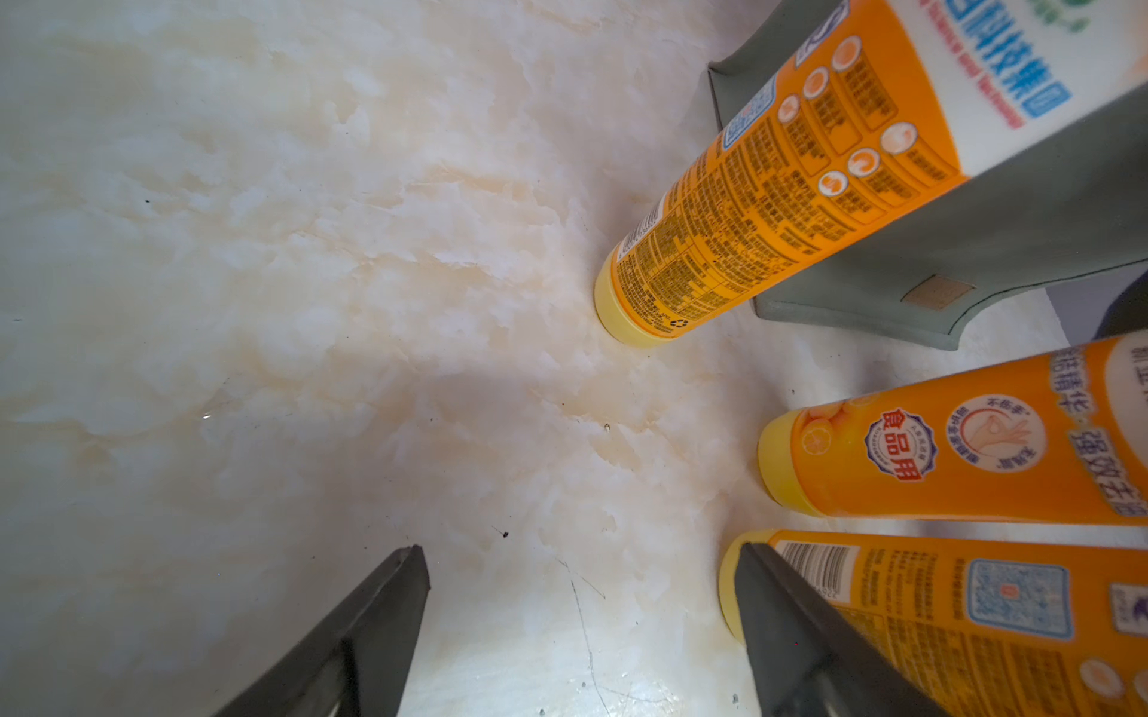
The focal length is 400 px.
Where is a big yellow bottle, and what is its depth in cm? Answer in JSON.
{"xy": [918, 88], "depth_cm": 8.6}
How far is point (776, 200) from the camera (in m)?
0.117
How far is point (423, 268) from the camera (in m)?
0.175
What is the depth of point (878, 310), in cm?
31.2
